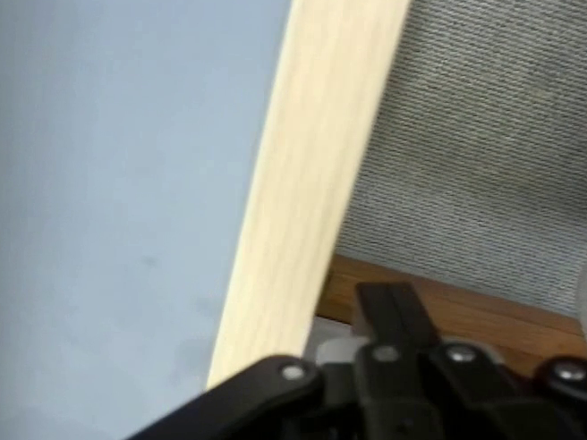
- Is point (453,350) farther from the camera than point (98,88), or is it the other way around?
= point (98,88)
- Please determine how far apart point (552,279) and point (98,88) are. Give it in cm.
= 93.3
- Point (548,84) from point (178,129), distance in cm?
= 72.8
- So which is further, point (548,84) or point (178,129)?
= point (548,84)
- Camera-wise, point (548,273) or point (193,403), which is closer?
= point (193,403)
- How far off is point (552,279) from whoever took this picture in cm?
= 109.1
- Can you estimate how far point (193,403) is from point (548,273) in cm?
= 106.8
